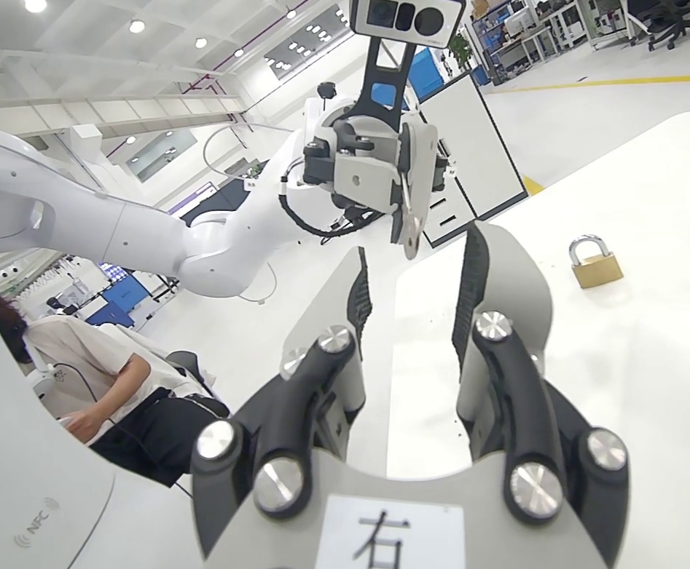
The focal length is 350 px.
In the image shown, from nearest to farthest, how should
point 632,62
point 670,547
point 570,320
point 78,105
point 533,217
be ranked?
point 670,547, point 570,320, point 533,217, point 632,62, point 78,105

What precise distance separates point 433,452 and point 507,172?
1.87 metres

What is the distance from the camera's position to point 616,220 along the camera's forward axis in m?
0.40

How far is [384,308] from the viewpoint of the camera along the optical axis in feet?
7.64

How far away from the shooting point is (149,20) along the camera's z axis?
4.19 m

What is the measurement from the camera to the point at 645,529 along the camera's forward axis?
0.611 ft

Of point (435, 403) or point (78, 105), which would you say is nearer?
point (435, 403)

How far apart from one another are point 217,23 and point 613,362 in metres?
6.51

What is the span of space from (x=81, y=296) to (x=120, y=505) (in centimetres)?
532.8

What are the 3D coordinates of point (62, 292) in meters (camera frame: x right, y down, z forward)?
(-3.408, 0.099, 4.617)

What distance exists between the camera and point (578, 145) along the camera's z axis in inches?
87.66

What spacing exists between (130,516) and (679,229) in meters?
0.62

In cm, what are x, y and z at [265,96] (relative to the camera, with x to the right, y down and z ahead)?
(-127.5, -311.2, 572.1)

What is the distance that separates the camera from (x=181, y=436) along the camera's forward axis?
3.733 feet

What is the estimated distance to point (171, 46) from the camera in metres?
4.96

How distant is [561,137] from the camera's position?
2.49 meters

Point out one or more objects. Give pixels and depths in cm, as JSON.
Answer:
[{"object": "key", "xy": [411, 234], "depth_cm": 22.3}]

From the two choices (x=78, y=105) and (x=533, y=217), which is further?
(x=78, y=105)
